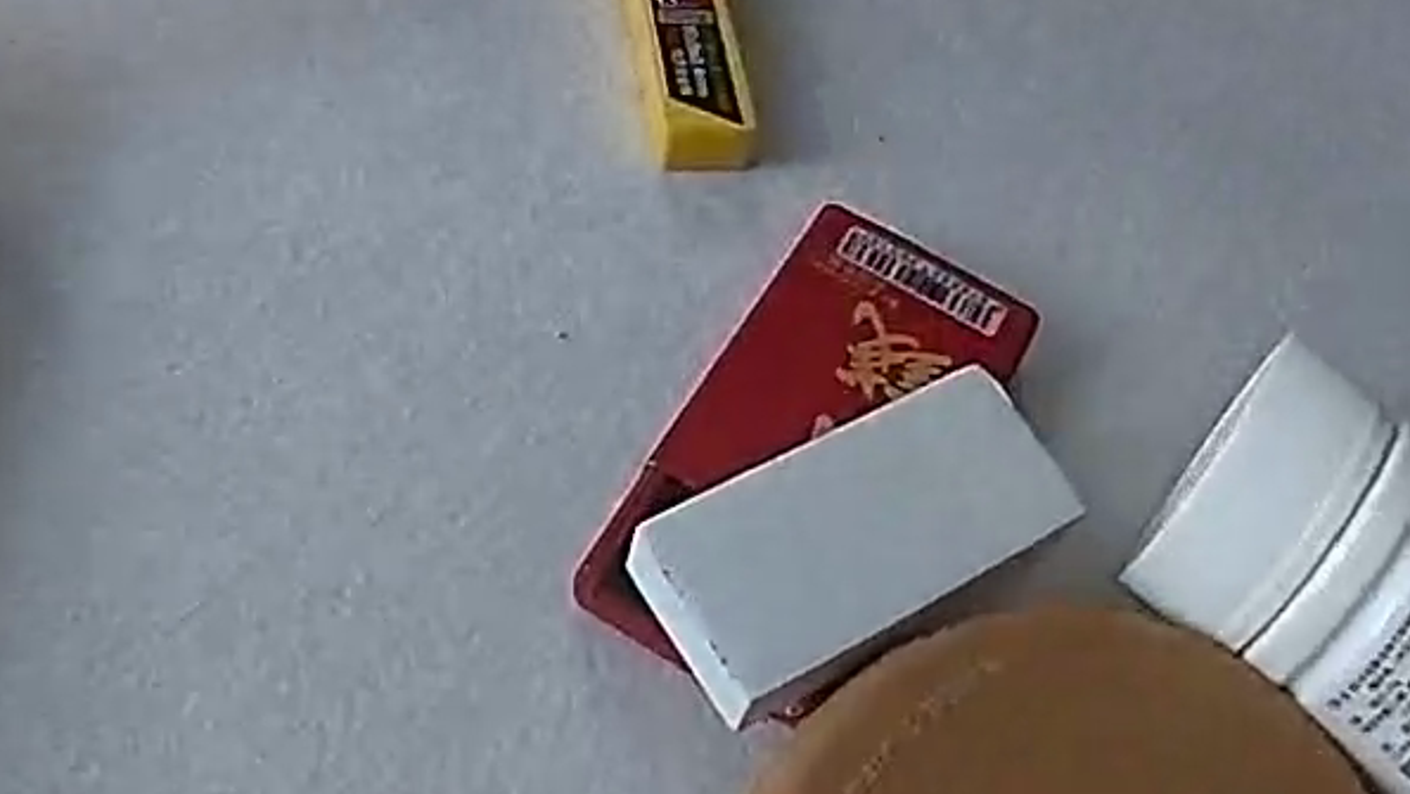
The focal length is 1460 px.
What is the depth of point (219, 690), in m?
0.163
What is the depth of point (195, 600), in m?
0.168
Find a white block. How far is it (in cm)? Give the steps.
Location: (832, 546)
Endpoints: (796, 449), (909, 623)
Size in the image = √((909 − 796)² + (623 − 449)²) = 207 px
Physical size ≈ 2.3 cm
Distance = focal length × physical size ÷ size in the image = 1460 × 2.3 ÷ 207 = 16.2 cm
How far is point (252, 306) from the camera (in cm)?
18.8
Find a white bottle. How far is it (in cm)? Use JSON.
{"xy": [1321, 536], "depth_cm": 14.5}
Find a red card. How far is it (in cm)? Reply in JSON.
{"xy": [859, 311], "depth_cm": 18.2}
